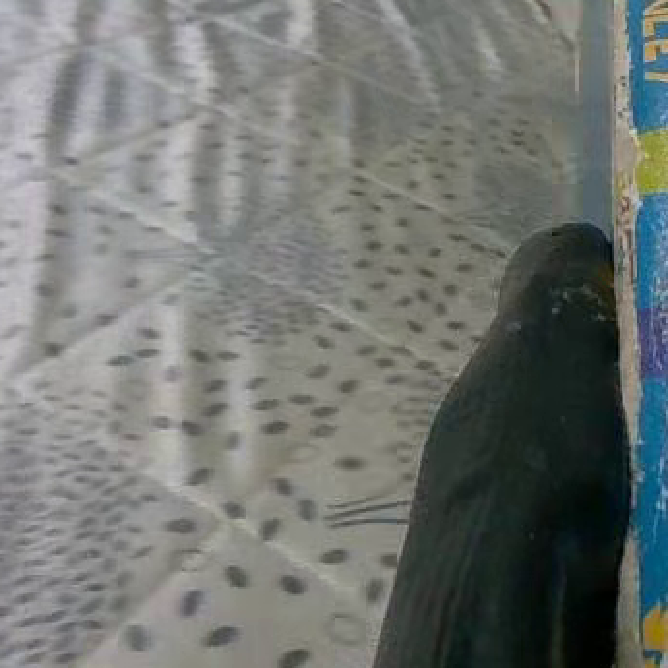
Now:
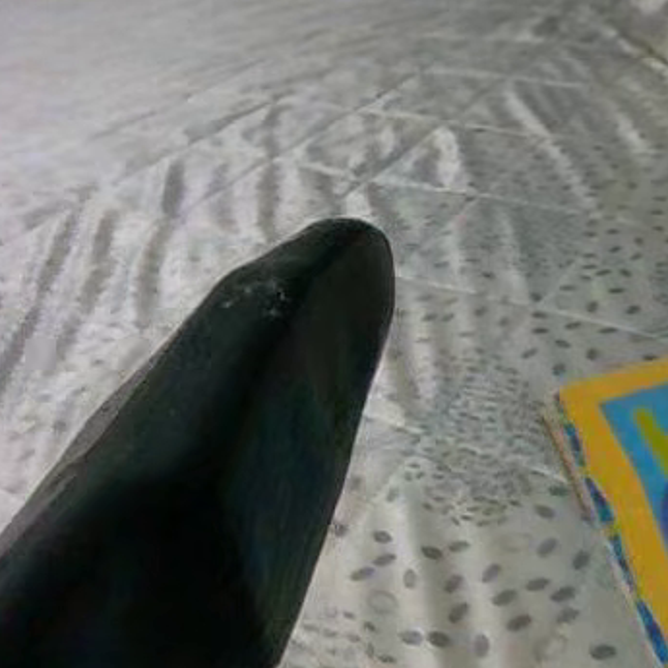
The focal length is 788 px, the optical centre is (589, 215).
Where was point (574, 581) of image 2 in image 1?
[338, 402]
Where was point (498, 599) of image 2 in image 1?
[258, 405]
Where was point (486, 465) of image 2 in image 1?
[274, 294]
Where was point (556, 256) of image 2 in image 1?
[388, 134]
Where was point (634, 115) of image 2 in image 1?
[494, 34]
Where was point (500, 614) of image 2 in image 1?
[257, 418]
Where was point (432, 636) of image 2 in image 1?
[184, 424]
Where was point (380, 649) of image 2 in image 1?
[126, 427]
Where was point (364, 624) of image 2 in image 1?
[114, 404]
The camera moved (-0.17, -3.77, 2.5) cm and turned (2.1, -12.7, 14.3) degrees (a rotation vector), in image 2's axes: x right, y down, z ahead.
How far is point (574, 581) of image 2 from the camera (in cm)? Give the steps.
Same point in image 1: (338, 402)
Lens distortion: small
Corrected for the turn = (338, 402) rotated by (-2.1, 12.7, -14.3) degrees = (572, 459)
Disparity in y = 459 - 581 = -122 px
Pixels from centre = 459 - 215 = 244 px
Depth = (focal length * move down - pixels from centre * move ahead) / disparity = (788 * (-3.77) - 244 * 2.5) / (-122) = (-2970.76 - 610) / (-122) = -3580.76 / (-122) = 29.4 cm
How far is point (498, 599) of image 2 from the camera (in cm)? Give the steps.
Same point in image 1: (258, 405)
Lens distortion: small
Corrected for the turn = (258, 405) rotated by (-2.1, 12.7, -14.3) degrees = (501, 475)
Disparity in y = 475 - 599 = -124 px
Pixels from centre = 475 - 215 = 260 px
Depth = (focal length * move down - pixels from centre * move ahead) / disparity = (788 * (-3.77) - 260 * 2.5) / (-124) = (-2970.76 - 650) / (-124) = -3620.76 / (-124) = 29.2 cm
